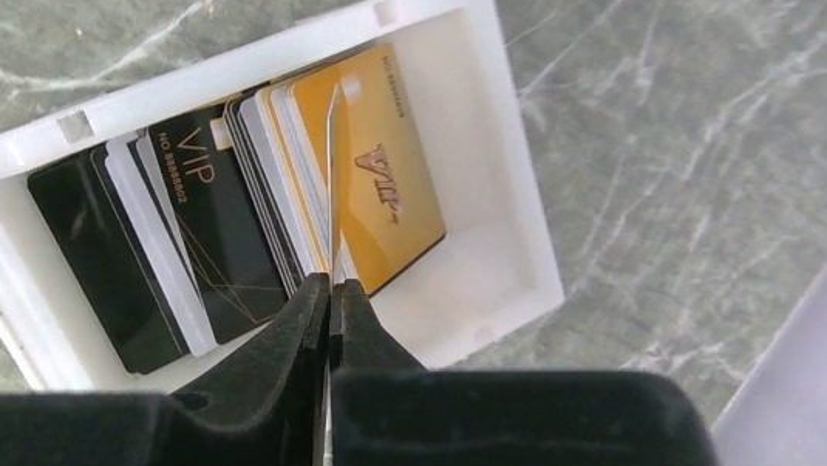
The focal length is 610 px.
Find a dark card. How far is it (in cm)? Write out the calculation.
Pixel: (238, 277)
Endpoints: (183, 235), (253, 211)
Span in the image = √((253 - 183)² + (235 - 211)²) = 74 px
Real span ≈ 2.7 cm
Depth = focal length · real span / span in the image = 610 · 2.7 / 74 = 22.3 cm
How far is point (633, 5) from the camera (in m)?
0.295
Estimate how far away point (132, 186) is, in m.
0.213
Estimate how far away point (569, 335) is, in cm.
32.8
